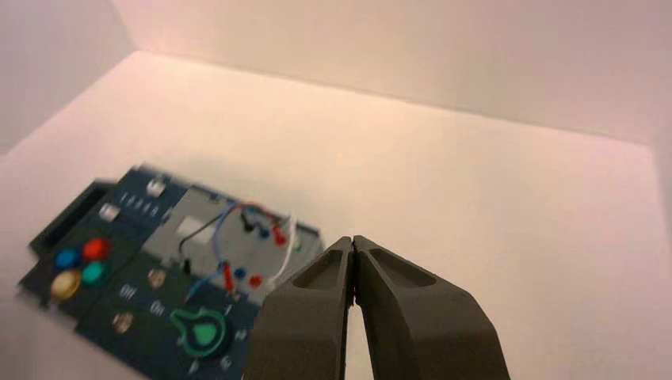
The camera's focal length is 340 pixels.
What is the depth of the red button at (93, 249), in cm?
39.0
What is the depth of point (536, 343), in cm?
39.9
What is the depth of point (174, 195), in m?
0.460
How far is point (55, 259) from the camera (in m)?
0.414
